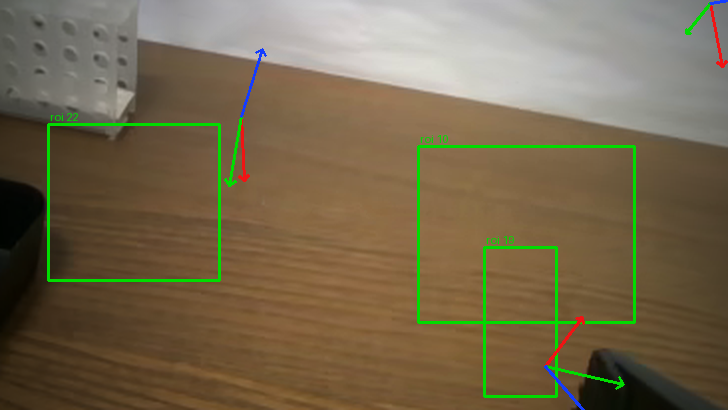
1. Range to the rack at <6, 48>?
429mm
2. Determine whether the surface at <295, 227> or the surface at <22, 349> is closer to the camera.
The surface at <22, 349>
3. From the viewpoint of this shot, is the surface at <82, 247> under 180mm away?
No
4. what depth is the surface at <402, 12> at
602mm
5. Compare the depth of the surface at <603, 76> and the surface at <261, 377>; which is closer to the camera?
The surface at <261, 377>
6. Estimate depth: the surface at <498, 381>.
355mm
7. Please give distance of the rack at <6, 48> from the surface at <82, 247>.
179mm
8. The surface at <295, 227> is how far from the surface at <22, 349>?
183mm
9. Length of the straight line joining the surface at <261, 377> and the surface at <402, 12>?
394mm
